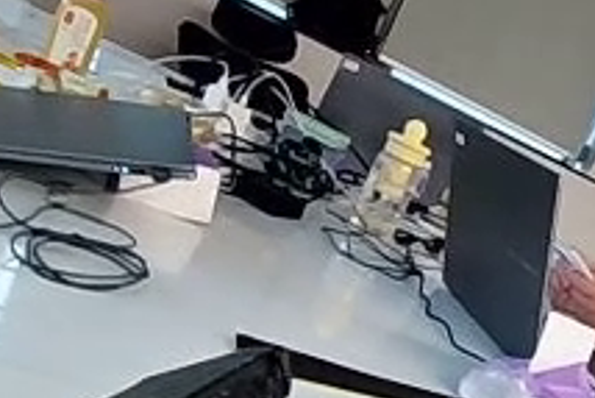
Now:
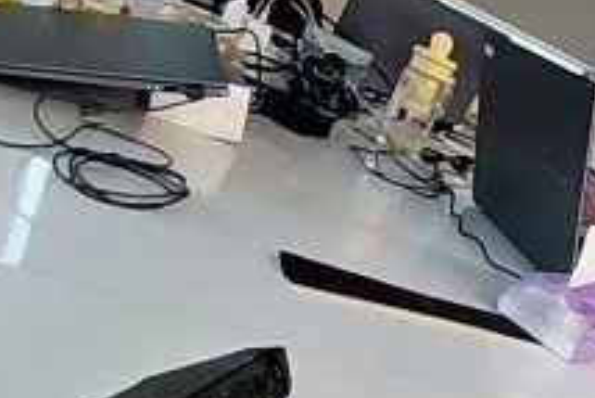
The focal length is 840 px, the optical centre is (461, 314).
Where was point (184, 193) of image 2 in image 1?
[144, 274]
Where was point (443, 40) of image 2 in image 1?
[417, 127]
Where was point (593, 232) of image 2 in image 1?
[553, 319]
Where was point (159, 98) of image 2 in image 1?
[128, 180]
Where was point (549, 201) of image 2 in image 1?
[514, 286]
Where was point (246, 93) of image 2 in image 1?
[216, 175]
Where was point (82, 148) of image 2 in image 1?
[43, 229]
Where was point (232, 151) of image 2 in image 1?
[200, 232]
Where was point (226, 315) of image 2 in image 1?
out of view
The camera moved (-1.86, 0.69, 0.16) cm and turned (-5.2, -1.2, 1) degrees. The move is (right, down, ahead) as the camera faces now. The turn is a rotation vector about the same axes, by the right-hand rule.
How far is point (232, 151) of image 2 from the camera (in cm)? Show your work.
Same point in image 1: (200, 232)
Lens distortion: small
With the camera's turn undone = (200, 232) rotated by (5.2, 1.2, -1) degrees = (214, 159)
Disparity in x = 214 - 232 = -18 px
Pixels from centre = 214 - 461 = -247 px
Depth = (focal length × move right - pixels from centre × move ahead) / disparity = (840 × (-1.86) - (-247) × 0.16) / (-18) = (-1562.4 - (-39.52)) / (-18) = -1522.88 / (-18) = 84.6 cm
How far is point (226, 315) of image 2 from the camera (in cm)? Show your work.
Same point in image 1: out of view, so can't triangulate
Depth ≈ 51.6 cm
